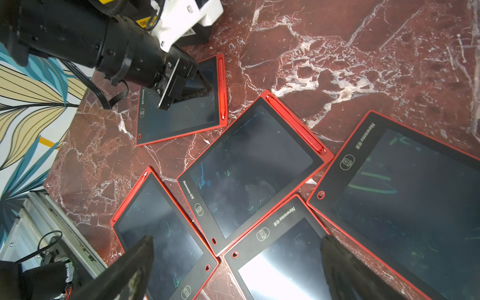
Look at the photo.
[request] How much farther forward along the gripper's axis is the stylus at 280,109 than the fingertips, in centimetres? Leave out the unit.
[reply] 20
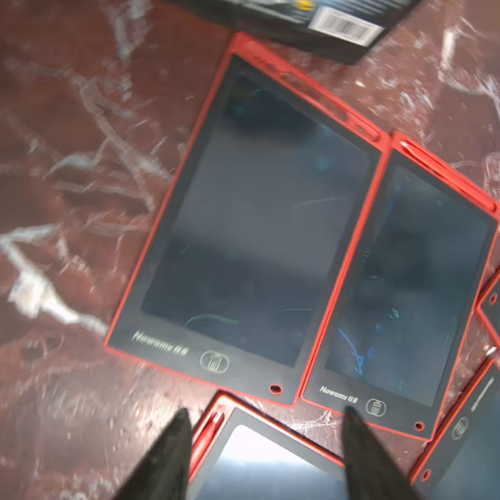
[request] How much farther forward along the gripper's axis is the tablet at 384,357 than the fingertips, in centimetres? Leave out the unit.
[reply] 12
